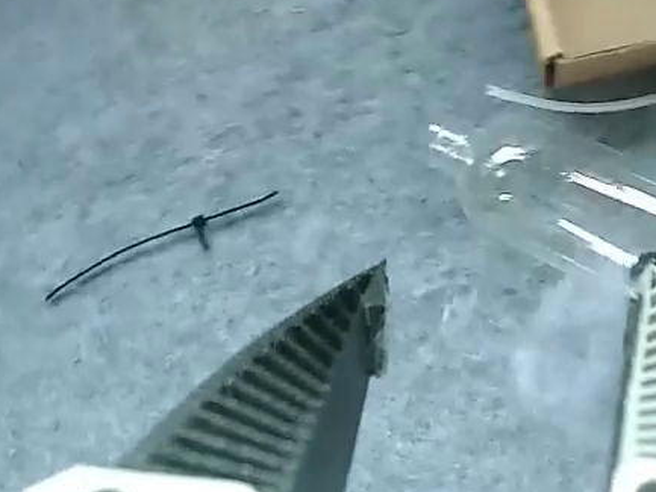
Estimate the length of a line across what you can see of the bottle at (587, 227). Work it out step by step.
Physical size ≈ 4.4 cm
Opposite edges: (567, 269), (624, 156)
Size in the image = √((624 - 567)² + (269 - 156)²) = 127 px
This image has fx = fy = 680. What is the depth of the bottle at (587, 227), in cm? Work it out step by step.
Distance from the camera = focal length × physical size / size in the image = 680 × 4.4 / 127 = 23.6 cm
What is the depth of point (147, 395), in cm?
27.0
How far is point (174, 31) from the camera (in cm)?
27.8
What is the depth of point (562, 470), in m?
0.234
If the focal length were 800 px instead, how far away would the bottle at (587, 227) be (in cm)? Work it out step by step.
Distance from the camera = focal length × physical size / size in the image = 800 × 4.4 / 127 = 27.7 cm
